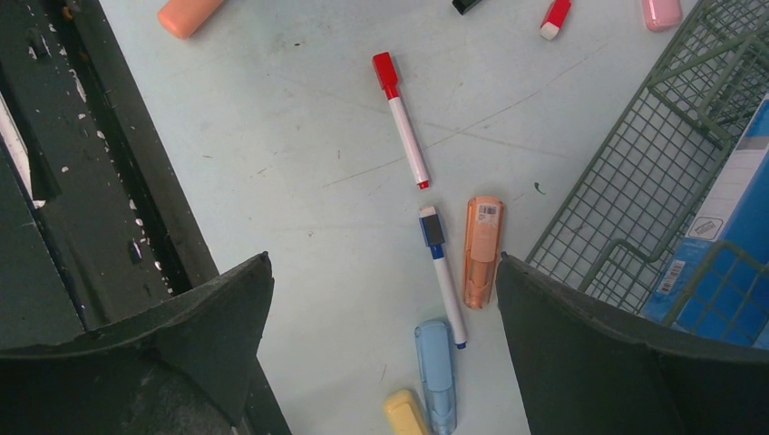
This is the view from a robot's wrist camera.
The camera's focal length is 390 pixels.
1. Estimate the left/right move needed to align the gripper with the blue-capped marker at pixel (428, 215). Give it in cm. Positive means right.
3.2
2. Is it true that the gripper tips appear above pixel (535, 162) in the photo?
no
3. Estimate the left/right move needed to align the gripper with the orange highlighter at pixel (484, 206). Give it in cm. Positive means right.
7.5
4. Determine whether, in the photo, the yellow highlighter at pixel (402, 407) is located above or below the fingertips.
below
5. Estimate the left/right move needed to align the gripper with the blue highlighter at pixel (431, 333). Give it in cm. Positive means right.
3.4
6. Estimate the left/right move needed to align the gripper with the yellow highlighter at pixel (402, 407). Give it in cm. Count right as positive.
1.2
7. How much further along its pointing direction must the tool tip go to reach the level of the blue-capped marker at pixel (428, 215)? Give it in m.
0.103
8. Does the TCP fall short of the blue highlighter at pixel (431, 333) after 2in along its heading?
no
